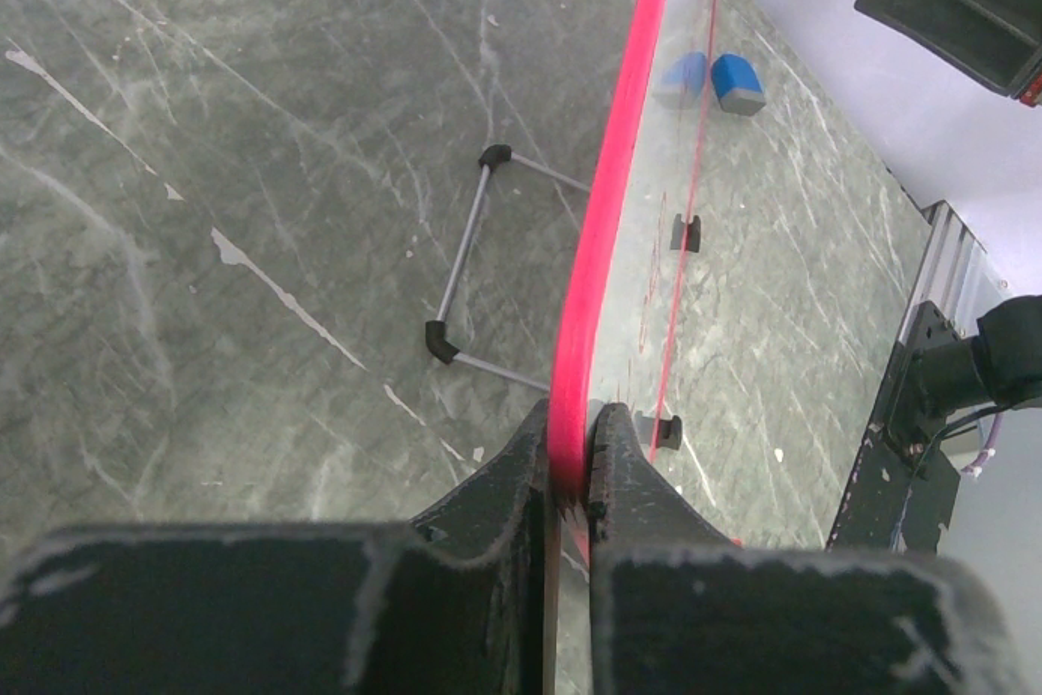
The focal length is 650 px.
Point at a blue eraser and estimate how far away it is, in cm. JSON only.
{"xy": [736, 84], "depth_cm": 58.0}
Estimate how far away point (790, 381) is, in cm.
52.5
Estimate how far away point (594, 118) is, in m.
0.488
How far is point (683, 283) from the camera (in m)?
0.490
